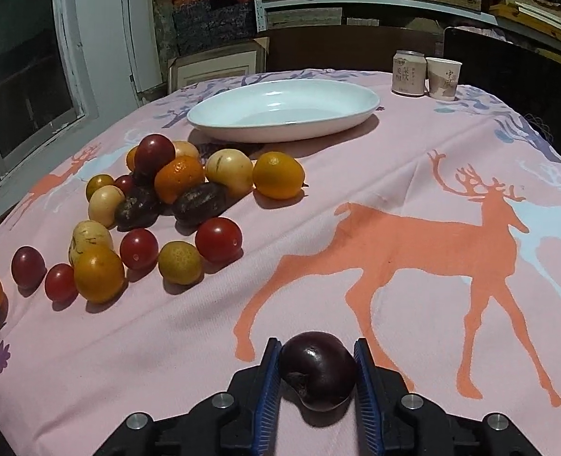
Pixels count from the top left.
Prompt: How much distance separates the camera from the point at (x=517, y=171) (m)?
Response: 0.233 m

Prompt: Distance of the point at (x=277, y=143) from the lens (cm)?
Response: 32.0 cm

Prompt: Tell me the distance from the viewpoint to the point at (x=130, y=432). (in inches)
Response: 2.2 in

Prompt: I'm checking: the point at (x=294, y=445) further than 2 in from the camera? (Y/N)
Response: Y

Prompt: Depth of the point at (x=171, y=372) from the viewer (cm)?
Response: 12.4 cm

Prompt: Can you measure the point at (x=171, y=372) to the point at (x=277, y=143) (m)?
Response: 0.262 m

